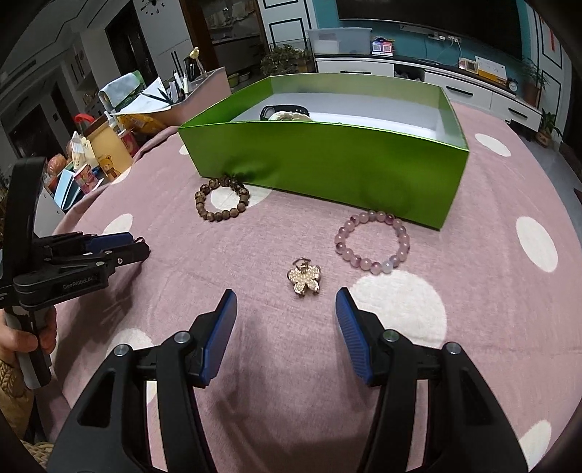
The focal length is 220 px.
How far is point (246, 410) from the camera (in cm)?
10.0
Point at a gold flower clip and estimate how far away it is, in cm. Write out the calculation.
Position in the image: (305, 279)
Edge pixels: (288, 279), (320, 273)
Size in the image = √((320 - 288)² + (279 - 273)²) = 33 px
Actual size ≈ 2.1 cm
Depth = focal length × actual size / size in the image = 220 × 2.1 / 33 = 14.0 cm
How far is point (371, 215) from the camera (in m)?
0.171
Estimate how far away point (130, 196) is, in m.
0.287
